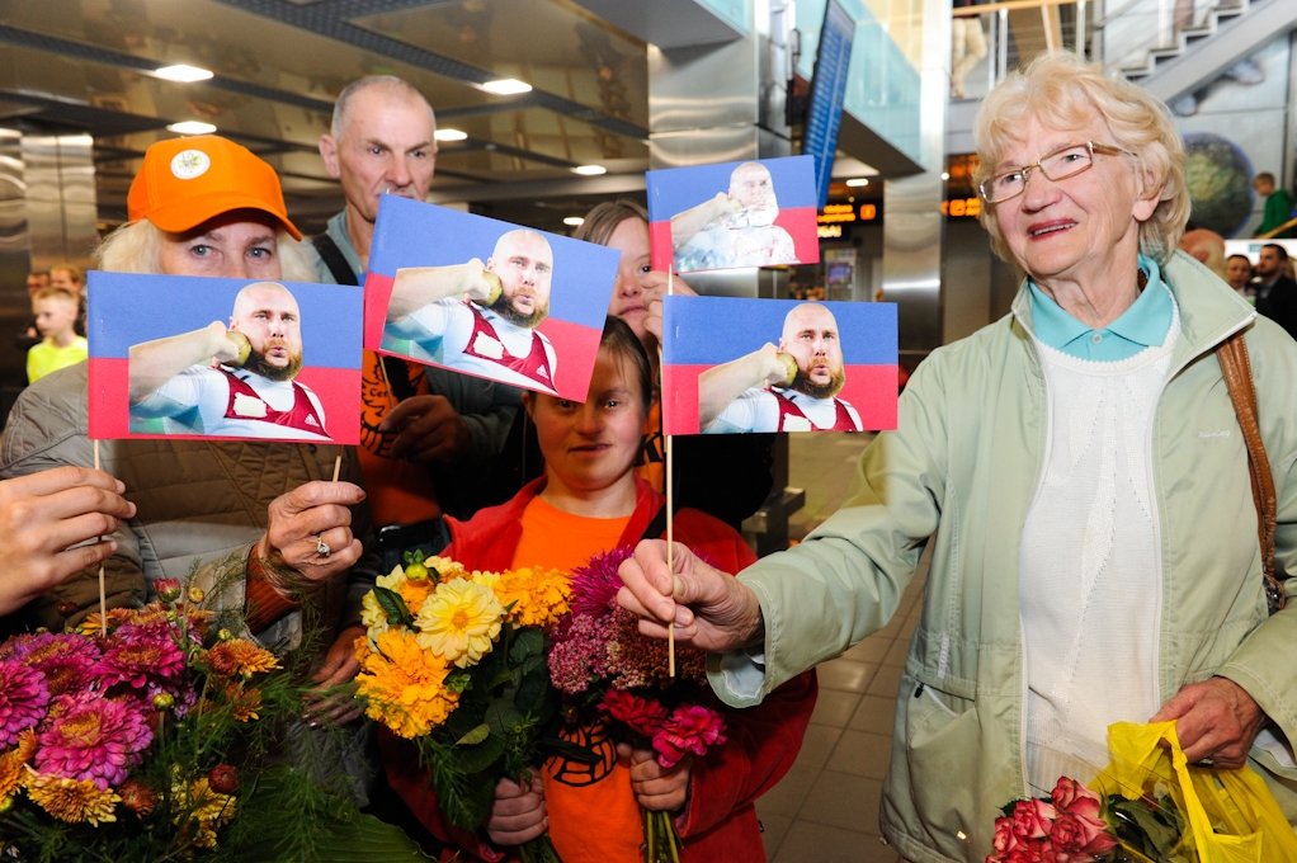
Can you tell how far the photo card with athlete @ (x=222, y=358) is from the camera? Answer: 1.19 meters
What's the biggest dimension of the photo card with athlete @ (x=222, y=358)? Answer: 0.25 meters
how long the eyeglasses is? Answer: 0.16 meters
